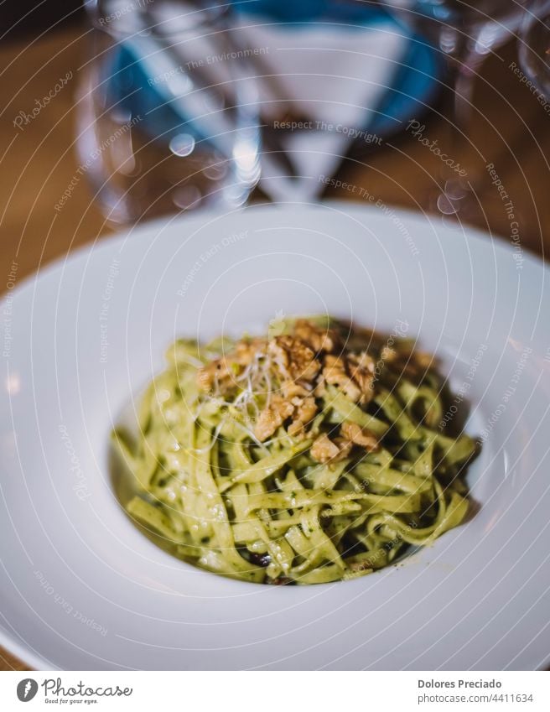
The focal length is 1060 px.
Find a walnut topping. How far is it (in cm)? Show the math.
Pixel: (304, 381)
Endpoints: (199, 386), (422, 376)
Span in the image = √((422 − 199)² + (386 − 376)²) = 223 px
Real span ≈ 9.8 cm
Depth = focal length × real span ÷ span in the image = 1060 × 9.8 ÷ 223 = 46.6 cm
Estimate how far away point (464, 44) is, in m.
0.58
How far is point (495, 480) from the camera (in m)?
0.45
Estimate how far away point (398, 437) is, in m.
0.48
